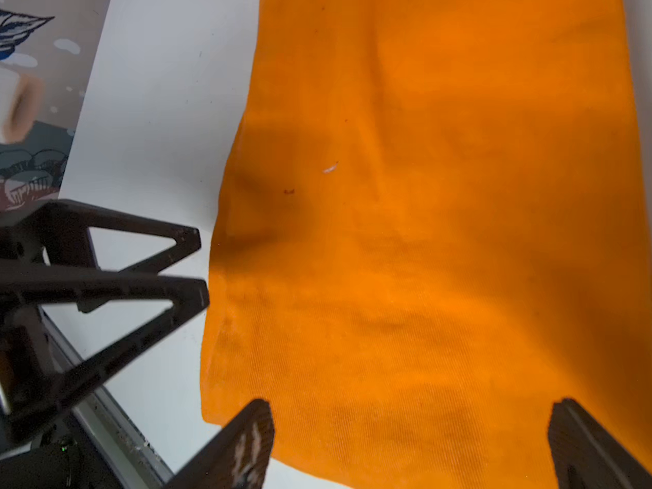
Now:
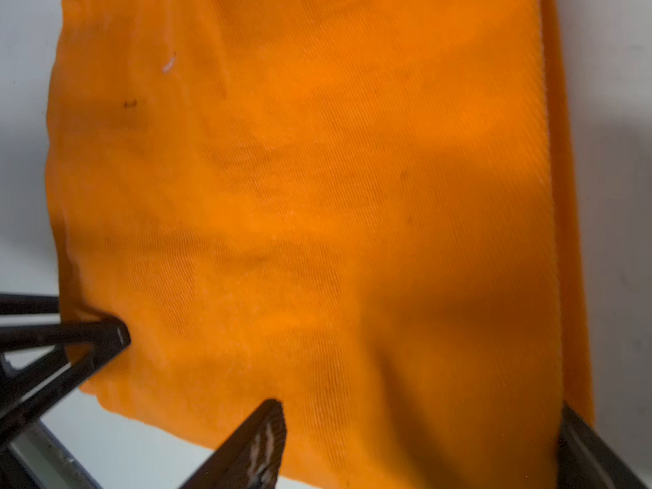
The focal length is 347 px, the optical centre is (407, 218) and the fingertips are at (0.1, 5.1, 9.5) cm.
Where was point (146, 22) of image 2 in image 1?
[311, 135]
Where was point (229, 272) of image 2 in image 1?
[365, 334]
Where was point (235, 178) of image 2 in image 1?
[377, 260]
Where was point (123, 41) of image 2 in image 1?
[291, 147]
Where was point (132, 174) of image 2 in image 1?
[285, 246]
